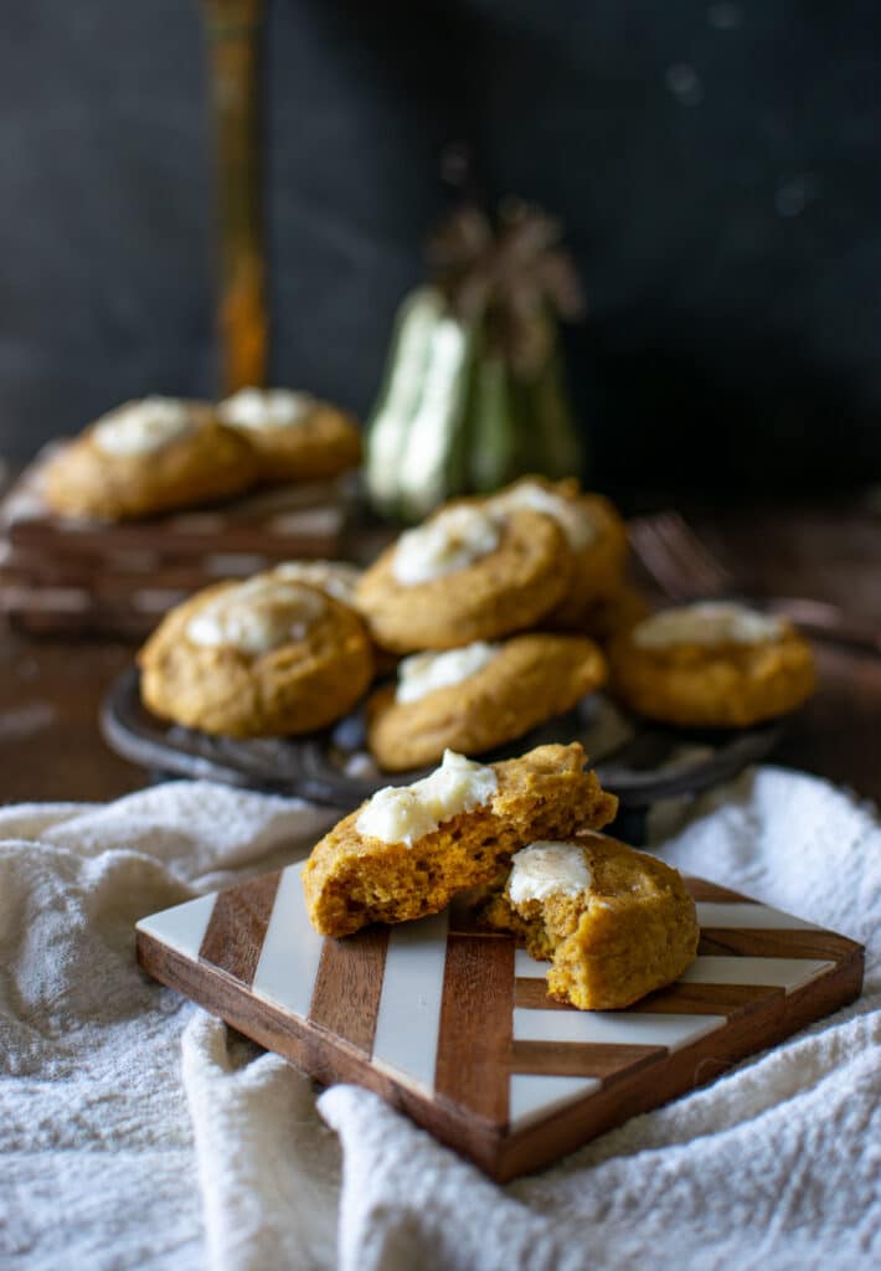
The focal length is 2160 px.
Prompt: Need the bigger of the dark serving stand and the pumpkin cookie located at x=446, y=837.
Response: The dark serving stand

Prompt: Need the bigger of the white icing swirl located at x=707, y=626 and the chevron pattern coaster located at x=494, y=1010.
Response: The chevron pattern coaster

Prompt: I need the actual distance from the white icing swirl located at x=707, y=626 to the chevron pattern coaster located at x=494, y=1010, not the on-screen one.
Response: 18.1 centimetres

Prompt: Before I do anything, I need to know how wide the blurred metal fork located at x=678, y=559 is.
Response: 2.1 centimetres

